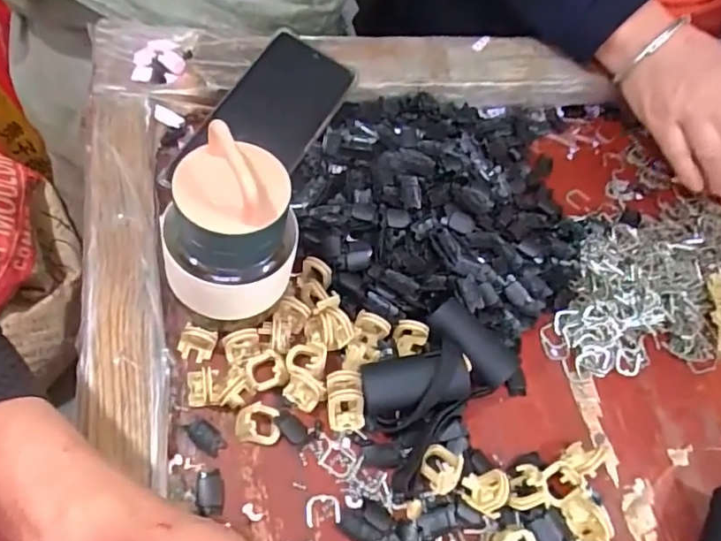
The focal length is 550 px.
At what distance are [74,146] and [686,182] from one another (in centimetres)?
64.2

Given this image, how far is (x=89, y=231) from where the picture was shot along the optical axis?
0.350 meters

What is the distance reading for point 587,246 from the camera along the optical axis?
0.438 m

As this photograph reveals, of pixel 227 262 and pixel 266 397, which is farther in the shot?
pixel 266 397

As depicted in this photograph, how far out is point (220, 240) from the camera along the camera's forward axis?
10.65 inches

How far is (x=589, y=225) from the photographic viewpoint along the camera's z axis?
0.454 meters

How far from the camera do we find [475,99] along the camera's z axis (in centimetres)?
48.3

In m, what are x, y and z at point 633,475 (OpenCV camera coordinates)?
(0.171, 0.129, 0.366)

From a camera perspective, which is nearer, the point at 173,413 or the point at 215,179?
the point at 215,179

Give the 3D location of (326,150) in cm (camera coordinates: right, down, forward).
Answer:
(-2.7, -9.2, 42.4)

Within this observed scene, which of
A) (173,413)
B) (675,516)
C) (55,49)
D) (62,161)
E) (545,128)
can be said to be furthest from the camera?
(62,161)

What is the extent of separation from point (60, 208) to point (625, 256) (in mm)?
767

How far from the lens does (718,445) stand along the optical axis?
38.8 cm

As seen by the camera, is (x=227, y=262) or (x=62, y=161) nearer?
(x=227, y=262)

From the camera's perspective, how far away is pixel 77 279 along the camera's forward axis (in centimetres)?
84.3

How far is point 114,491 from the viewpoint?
201 mm

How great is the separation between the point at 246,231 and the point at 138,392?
0.122 metres

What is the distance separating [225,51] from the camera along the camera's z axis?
447mm

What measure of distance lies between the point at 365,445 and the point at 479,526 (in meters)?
0.078

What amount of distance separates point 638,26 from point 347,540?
44.5 cm

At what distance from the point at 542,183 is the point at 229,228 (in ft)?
0.988

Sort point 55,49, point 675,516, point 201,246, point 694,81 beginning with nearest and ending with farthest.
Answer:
point 201,246 < point 675,516 < point 694,81 < point 55,49

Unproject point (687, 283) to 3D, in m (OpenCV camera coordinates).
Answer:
(0.237, 0.009, 0.424)
